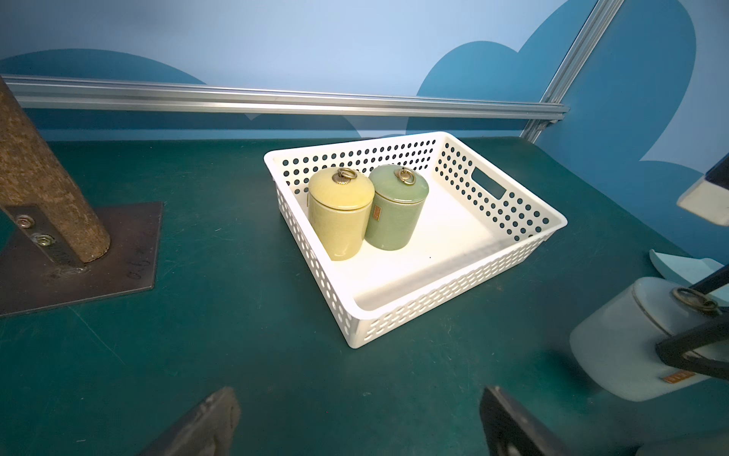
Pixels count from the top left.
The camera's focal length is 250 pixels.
Query: fingertips to the blue canister seen at (623, 343) under 0.5 m?
Result: yep
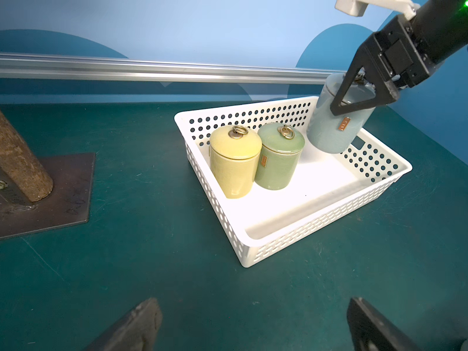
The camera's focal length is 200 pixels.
Query: fingertips to the yellow canister seen at (235, 160) under 0.36 m?
Result: yep
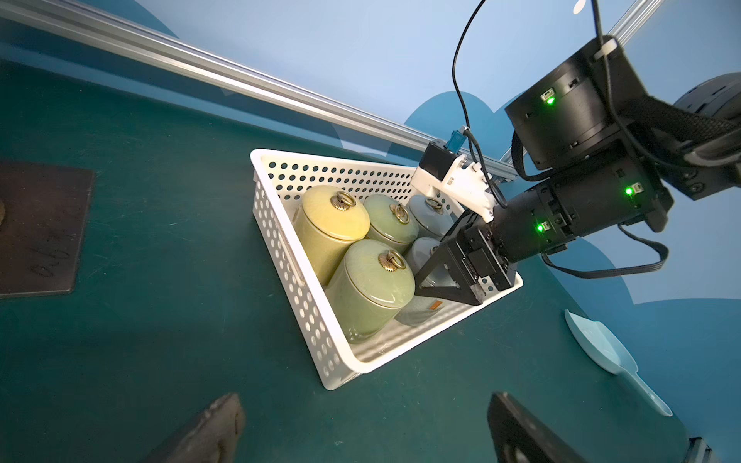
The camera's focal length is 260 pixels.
Query: fingertips to the green canister seen at (368, 289) under 0.23 m?
Result: yep
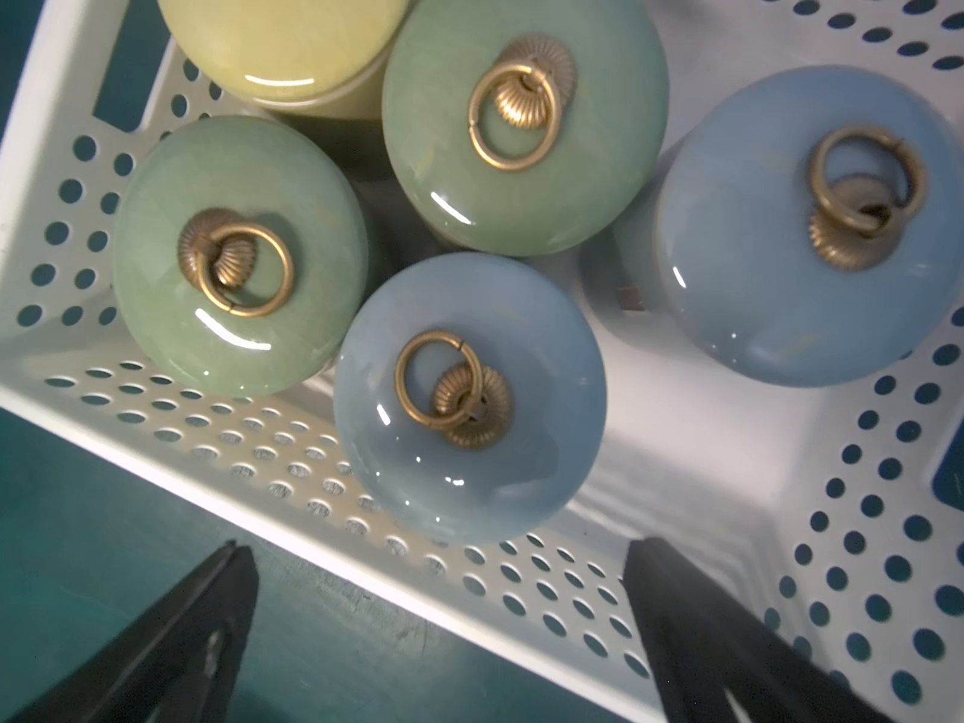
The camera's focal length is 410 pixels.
Query: fingertips to the back green canister seen at (522, 125) under 0.2 m?
Result: yep
